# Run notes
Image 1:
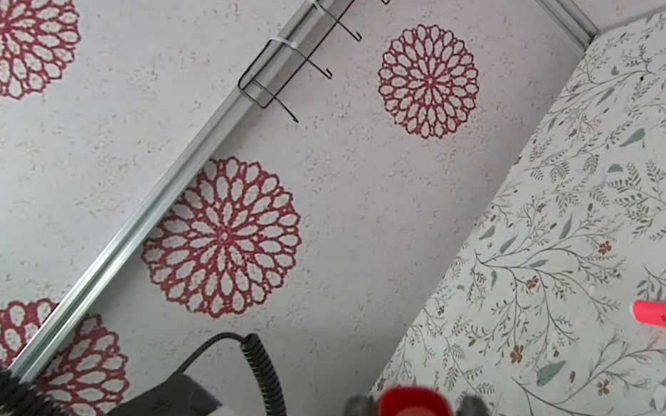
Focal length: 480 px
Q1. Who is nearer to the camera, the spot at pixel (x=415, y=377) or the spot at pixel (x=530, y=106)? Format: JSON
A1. {"result": "spot at pixel (x=415, y=377)"}

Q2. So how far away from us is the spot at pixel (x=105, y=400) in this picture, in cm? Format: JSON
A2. {"result_cm": 71.5}

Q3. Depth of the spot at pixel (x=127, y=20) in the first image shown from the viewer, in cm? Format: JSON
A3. {"result_cm": 66.5}

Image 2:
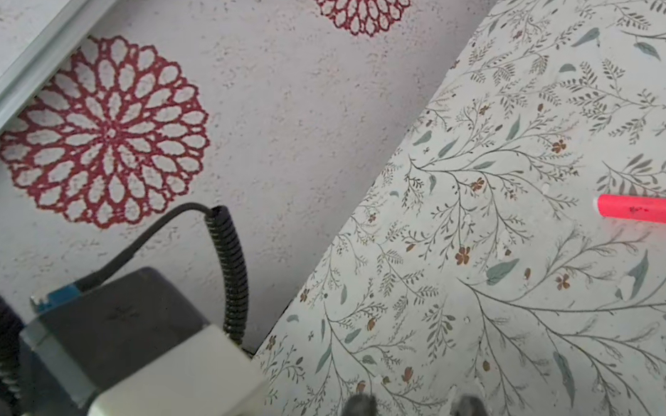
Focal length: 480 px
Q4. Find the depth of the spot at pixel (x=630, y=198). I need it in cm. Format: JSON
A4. {"result_cm": 29.8}

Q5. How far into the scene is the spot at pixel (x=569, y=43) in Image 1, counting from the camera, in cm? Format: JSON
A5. {"result_cm": 75.4}

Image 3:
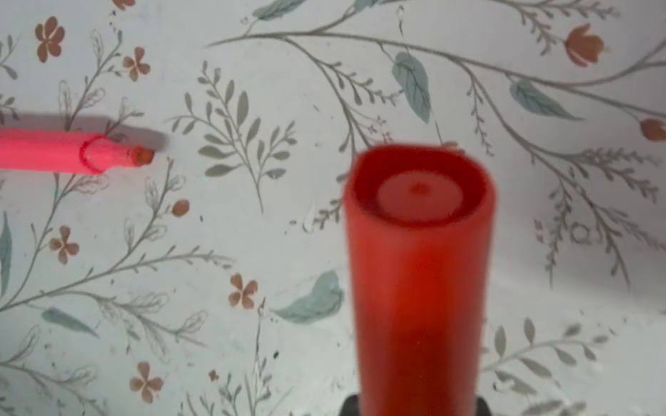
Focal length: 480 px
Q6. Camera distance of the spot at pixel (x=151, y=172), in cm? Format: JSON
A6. {"result_cm": 19.9}

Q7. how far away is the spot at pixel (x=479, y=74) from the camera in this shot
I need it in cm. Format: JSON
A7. {"result_cm": 14.4}

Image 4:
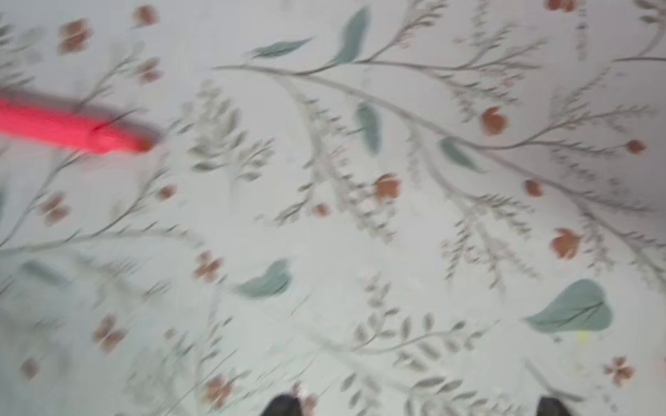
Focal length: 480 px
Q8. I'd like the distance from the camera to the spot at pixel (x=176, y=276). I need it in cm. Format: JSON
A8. {"result_cm": 23.7}

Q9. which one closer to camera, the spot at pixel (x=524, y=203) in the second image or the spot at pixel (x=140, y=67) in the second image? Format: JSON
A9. {"result": "spot at pixel (x=524, y=203) in the second image"}

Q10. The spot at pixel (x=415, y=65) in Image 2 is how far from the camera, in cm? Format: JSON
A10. {"result_cm": 70.5}

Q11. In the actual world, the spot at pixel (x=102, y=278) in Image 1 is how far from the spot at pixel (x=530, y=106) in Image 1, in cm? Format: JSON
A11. {"result_cm": 66.6}

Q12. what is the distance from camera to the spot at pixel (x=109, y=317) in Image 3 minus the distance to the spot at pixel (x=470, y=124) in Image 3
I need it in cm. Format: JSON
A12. {"result_cm": 6.6}

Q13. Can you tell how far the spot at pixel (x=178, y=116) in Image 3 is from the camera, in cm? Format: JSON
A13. {"result_cm": 19.2}

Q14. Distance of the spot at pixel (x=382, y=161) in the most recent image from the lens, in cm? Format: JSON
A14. {"result_cm": 20.8}

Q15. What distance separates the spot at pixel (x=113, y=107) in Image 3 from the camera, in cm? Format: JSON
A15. {"result_cm": 20.4}

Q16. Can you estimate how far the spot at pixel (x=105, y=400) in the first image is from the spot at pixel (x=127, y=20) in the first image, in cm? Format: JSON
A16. {"result_cm": 46.7}

